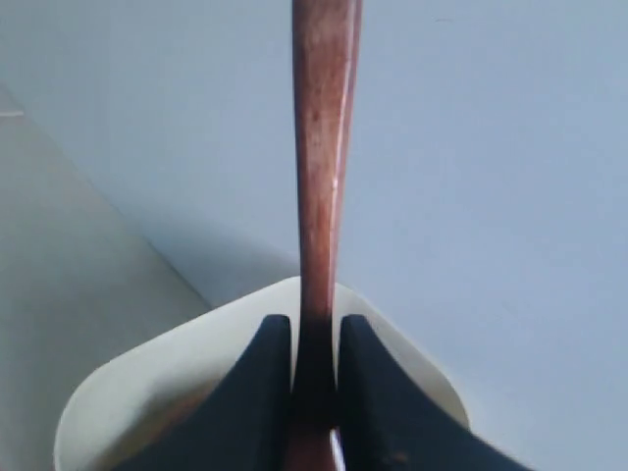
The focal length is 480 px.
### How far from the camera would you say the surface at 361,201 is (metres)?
Roughly 0.376m.

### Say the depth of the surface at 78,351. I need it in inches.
Roughly 16.6in.

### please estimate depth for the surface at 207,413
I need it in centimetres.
Roughly 7.5cm.

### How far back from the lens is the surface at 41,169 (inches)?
Roughly 23.3in.

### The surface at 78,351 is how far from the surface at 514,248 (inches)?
Roughly 14.3in.

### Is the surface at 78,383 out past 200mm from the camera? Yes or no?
Yes.

